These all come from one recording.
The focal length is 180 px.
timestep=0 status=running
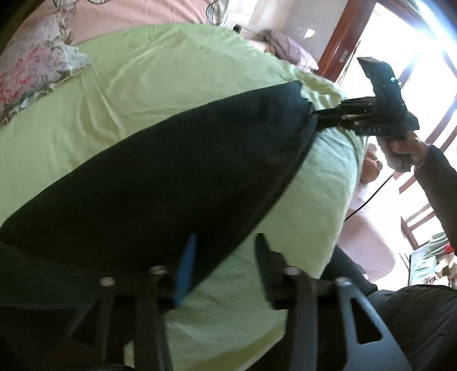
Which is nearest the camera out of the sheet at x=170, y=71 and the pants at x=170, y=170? the pants
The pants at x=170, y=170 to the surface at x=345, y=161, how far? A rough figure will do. 26cm
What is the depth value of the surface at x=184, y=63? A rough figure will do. 29cm
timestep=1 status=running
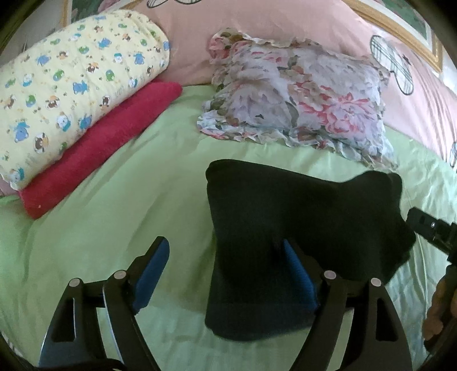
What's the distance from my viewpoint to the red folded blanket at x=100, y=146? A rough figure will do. 26cm
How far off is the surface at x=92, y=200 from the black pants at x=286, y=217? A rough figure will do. 25cm
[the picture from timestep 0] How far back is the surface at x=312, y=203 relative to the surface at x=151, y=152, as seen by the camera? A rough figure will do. 4cm
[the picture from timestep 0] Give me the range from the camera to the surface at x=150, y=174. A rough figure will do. 13cm
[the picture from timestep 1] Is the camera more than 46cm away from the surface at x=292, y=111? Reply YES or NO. NO
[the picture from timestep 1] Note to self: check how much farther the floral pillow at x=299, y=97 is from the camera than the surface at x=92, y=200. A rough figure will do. 7cm
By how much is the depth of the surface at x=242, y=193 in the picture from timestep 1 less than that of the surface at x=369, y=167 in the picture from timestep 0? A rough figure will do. 66cm
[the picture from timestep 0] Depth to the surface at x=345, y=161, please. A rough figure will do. 23cm
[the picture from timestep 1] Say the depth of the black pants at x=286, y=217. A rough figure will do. 13cm
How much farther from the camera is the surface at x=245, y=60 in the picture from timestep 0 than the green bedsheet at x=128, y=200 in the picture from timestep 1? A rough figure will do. 16cm
